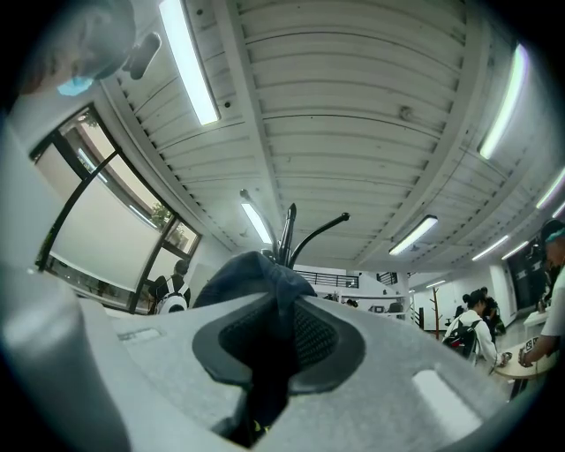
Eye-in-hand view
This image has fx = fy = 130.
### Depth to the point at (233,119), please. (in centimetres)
106.0 centimetres from the camera.

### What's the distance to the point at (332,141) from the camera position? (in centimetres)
Roughly 113.2 centimetres from the viewpoint.

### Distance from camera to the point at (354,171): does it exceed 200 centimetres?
no

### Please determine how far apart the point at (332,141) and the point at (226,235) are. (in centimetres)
It's about 329.4 centimetres.

